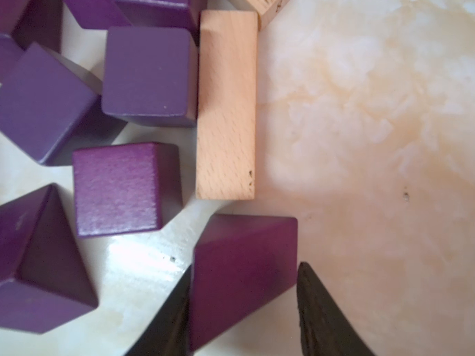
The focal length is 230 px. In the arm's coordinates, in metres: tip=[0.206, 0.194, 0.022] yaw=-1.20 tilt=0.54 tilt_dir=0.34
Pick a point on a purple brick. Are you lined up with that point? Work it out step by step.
Purple brick: pixel (19, 285)
Spot straight below the gripper: (247, 276)
Error right in the image ≈ -0.080 m
Error up in the image ≈ 0.003 m
Image right, in the arm's axes = (cos(yaw), sin(yaw)) = (cos(-1.20), sin(-1.20)) = (0.362, -0.932)
Image up, in the arm's axes = (-sin(yaw), cos(yaw)) = (0.932, 0.362)
Move = error right × image right + error up × image up = -0.080 × (0.362, -0.932) + 0.003 × (0.932, 0.362) = (-0.026, 0.076) m
Target = tip + move = (0.206, 0.194) + (-0.026, 0.076) = (0.180, 0.270) m
Length of the move = √((-0.026)² + 0.076²) = 0.080 m
Lined up (within 0.02 m)? 0.080 ≥ 0.02, so no
